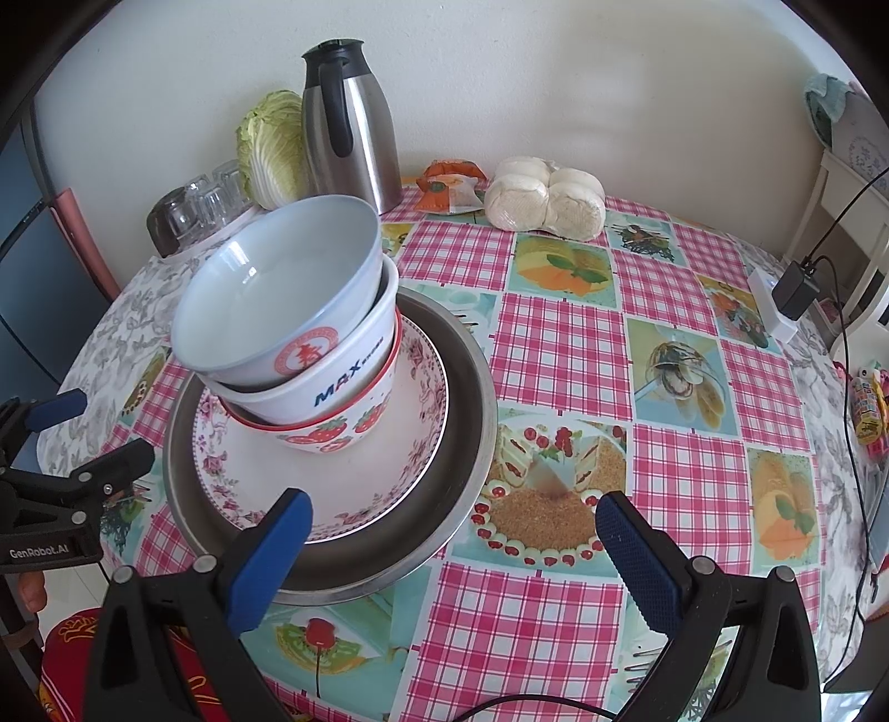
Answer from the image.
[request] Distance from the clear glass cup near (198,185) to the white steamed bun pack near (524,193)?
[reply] Best guess: 0.667 m.
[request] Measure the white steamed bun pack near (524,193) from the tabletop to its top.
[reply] It's 0.072 m tall.
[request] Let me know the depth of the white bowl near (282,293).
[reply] Somewhere near 0.157 m.
